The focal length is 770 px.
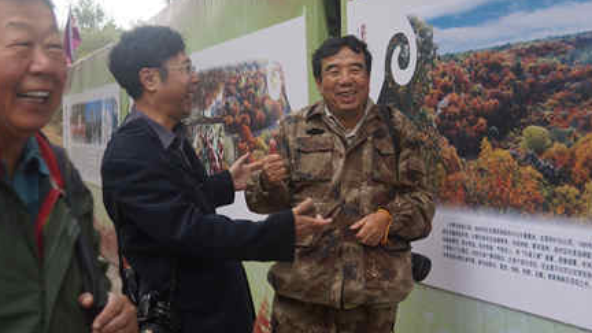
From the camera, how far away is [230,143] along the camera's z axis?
612cm

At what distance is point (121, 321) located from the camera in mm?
1654

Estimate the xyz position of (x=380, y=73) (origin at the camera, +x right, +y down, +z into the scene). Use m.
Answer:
(0.44, -0.49, 4.09)

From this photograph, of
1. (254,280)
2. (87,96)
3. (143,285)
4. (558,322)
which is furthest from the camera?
(87,96)

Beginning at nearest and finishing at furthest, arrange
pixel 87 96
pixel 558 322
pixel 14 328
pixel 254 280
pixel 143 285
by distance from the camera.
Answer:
pixel 14 328 → pixel 143 285 → pixel 558 322 → pixel 254 280 → pixel 87 96

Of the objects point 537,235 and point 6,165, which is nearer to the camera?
point 6,165

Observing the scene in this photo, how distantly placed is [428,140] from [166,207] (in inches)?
68.3

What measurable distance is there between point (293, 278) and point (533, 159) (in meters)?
1.10

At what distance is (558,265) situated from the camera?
2.94 meters

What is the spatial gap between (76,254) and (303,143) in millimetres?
1795

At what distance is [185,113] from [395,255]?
1126mm

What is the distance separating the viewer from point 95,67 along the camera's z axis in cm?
1130

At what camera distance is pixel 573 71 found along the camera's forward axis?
288 centimetres

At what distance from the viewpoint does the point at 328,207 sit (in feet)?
10.8

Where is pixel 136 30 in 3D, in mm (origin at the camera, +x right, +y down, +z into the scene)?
(-558, -472, 2723)

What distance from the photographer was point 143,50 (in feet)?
8.74

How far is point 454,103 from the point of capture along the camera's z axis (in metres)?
3.55

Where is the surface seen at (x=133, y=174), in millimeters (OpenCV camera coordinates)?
(-512, 27, 2427)

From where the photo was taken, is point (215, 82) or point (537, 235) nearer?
point (537, 235)

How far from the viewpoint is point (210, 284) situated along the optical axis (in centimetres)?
252

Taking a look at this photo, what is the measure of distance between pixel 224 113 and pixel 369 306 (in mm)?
3216

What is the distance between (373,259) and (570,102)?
3.28ft
